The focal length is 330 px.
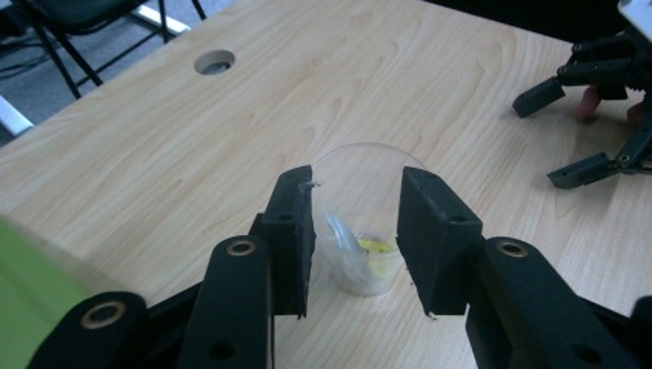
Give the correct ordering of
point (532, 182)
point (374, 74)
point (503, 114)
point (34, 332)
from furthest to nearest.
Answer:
point (374, 74), point (503, 114), point (532, 182), point (34, 332)

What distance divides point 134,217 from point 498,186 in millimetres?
311

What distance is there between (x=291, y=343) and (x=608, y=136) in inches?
12.94

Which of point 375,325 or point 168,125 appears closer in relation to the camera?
point 375,325

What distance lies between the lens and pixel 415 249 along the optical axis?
0.09m

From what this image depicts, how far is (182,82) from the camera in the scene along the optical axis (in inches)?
15.11

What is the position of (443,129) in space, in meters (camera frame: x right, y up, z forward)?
(0.113, 0.053, 0.321)

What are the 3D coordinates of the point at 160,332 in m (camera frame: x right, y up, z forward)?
(-0.031, -0.028, 0.062)

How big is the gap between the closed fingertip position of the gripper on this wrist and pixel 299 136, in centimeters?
22.1

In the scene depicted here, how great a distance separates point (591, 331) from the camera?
50mm

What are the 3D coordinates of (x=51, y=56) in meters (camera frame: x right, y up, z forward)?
(-0.822, 0.385, 0.991)

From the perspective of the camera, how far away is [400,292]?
0.771ft

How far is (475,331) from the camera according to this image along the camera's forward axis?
7.2cm

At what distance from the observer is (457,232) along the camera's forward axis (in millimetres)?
74

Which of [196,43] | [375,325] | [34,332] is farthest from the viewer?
[196,43]

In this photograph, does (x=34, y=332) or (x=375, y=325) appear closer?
(x=34, y=332)

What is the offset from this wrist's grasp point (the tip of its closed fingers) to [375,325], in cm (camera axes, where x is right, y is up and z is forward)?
(2.4, -8.7, 11.0)

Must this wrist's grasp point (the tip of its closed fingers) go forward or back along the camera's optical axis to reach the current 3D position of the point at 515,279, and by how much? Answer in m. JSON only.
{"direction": "back", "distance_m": 0.052}

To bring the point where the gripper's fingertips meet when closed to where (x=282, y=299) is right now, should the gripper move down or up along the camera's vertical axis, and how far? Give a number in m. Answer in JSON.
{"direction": "down", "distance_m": 0.019}

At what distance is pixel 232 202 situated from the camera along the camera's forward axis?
28.7cm

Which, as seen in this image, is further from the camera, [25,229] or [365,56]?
[365,56]

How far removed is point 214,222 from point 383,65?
25.2 centimetres

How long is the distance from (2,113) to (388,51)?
1.62m

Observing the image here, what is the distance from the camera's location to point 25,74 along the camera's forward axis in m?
1.48

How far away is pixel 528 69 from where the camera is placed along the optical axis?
362mm

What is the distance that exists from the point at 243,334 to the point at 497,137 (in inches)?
12.58

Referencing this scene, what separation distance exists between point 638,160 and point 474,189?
10.8 centimetres
